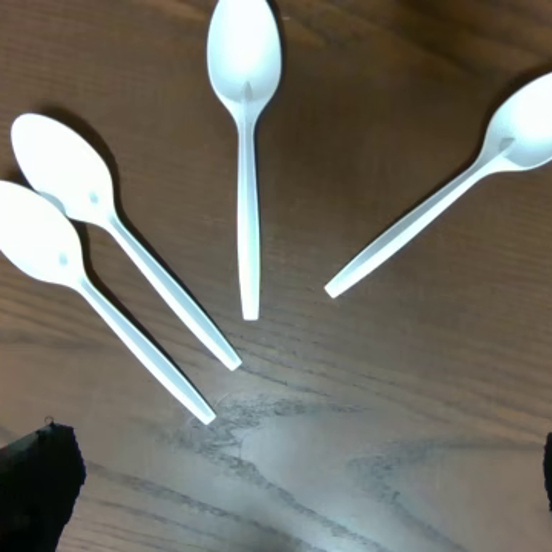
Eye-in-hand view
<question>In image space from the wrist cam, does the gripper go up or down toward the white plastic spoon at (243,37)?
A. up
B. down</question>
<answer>A.</answer>
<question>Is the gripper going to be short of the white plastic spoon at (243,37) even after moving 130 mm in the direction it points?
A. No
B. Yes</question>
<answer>B.</answer>
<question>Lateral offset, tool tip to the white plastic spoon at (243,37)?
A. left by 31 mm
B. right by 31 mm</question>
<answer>A.</answer>
